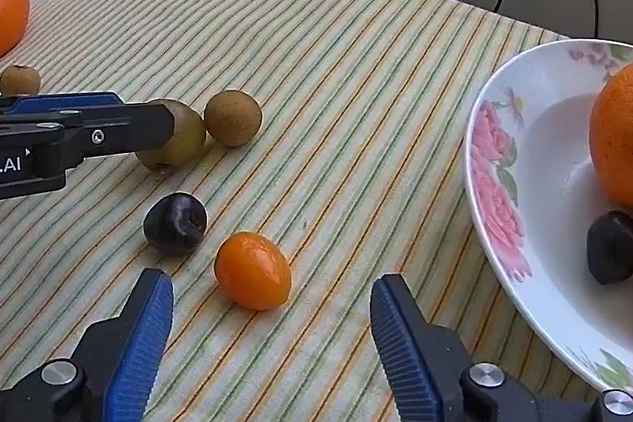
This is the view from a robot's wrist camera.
the flowered plate at <488, 170> depth (from camera) = 0.152 m
width of the small orange fruit at <253, 271> in scene = 0.029 m
the dark plum at <616, 247> distance from viewpoint = 0.129 m
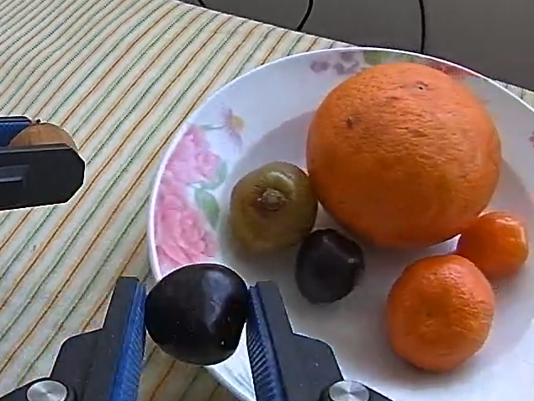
the green-brown kiwi at <269, 207> depth (from camera) = 0.170 m
width of the green-brown kiwi at <269, 207> in scene = 0.033 m
the dark plum at <195, 313> distance from viewpoint = 0.103 m
